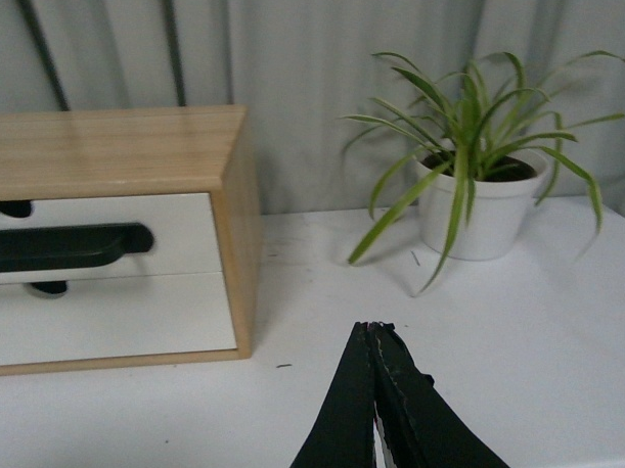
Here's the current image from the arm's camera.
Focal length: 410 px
Q1. Kindly provide the distance between the point at 382,349 and the cabinet @ 184,234. In centimetres, please. Roughly is fine. Use a full sentence.
A1. The actual distance between the point at 382,349 and the cabinet @ 184,234 is close to 30cm.

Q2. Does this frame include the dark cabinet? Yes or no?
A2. No.

